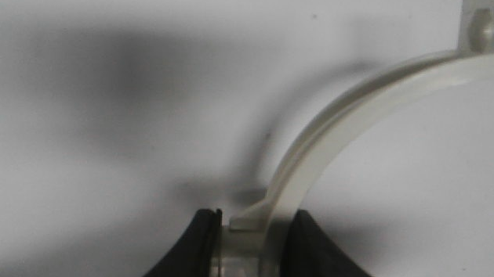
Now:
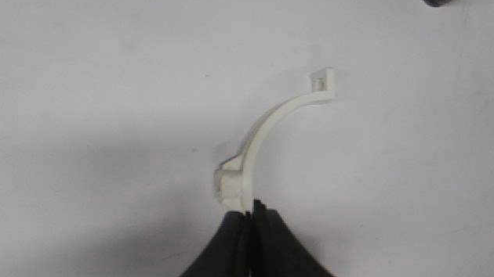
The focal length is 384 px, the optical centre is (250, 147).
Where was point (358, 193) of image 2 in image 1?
[464, 221]
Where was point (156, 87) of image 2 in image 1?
[208, 19]
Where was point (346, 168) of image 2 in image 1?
[455, 184]
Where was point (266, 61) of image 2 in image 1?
[379, 4]
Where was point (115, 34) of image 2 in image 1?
out of view
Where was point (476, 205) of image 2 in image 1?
out of view
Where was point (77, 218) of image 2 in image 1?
[55, 223]
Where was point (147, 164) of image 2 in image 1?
[178, 147]
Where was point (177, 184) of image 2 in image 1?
[220, 182]
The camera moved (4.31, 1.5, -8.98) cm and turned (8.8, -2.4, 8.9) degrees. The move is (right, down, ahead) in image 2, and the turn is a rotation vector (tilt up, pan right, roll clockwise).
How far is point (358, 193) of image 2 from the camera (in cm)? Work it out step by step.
Same point in image 1: (464, 221)
Lens distortion: small
Without the rotation = (464, 221) rotated by (-8.8, 2.4, -8.9) degrees = (508, 249)
Shift in x = 508 - 358 = 150 px
Pixels from centre = 508 - 250 = 258 px
Depth = (focal length * move right - pixels from centre * move ahead) / shift = (384 * 4.31 - 258 * (-8.98)) / 150 = (1655.04 - (-2316.84)) / 150 = 3971.88 / 150 = 26.5 cm
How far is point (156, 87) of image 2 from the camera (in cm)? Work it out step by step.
Same point in image 1: (208, 19)
Lens distortion: small
Without the rotation = (208, 19) rotated by (-8.8, 2.4, -8.9) degrees = (211, 88)
Shift in x = 211 - 156 = 55 px
Pixels from centre = 211 - 250 = -39 px
Depth = (focal length * move right - pixels from centre * move ahead) / shift = (384 * 4.31 - (-39) * (-8.98)) / 55 = (1655.04 - 350.22) / 55 = 1304.82 / 55 = 23.7 cm
